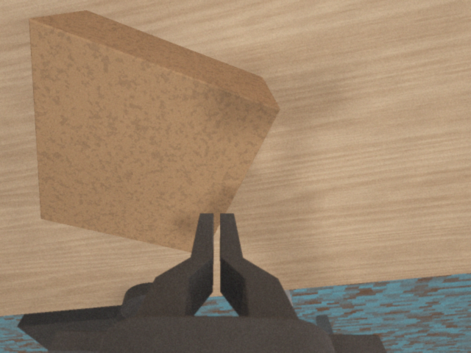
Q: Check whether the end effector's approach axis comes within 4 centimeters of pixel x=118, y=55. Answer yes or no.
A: No.
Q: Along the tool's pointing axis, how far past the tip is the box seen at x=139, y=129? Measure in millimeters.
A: Roughly 43 millimeters ahead of the tips.
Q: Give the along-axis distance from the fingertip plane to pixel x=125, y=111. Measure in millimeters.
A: 42 millimeters in the pointing direction.
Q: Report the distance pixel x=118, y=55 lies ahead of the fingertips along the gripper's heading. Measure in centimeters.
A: Looks like 4.0 centimeters.
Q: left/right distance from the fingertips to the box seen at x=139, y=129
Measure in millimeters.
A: 42 millimeters left, roughly.
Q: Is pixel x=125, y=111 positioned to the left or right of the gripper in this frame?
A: Pixel x=125, y=111? left.
